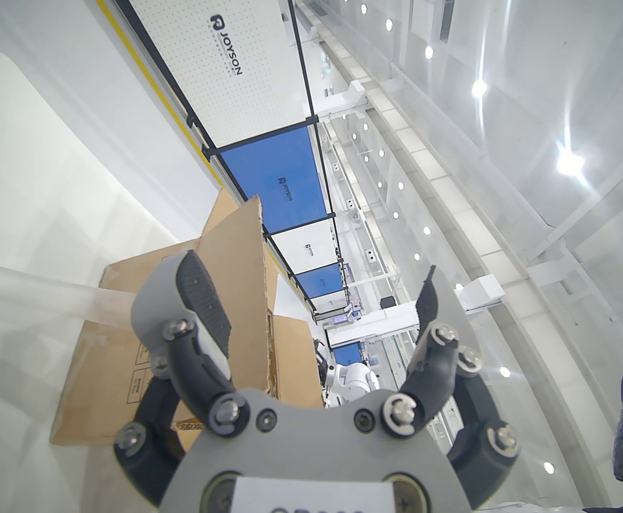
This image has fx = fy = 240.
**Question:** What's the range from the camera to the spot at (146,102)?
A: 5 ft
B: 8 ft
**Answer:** A

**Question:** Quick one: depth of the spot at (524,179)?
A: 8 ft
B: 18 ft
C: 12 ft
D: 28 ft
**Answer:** C

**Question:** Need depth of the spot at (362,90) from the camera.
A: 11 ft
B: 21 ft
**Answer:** B

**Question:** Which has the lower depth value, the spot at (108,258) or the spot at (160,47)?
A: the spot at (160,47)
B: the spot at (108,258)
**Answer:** B

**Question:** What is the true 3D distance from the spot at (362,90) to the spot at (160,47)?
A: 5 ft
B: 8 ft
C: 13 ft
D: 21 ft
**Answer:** D

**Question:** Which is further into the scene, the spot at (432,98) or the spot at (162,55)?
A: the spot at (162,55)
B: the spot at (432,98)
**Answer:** B

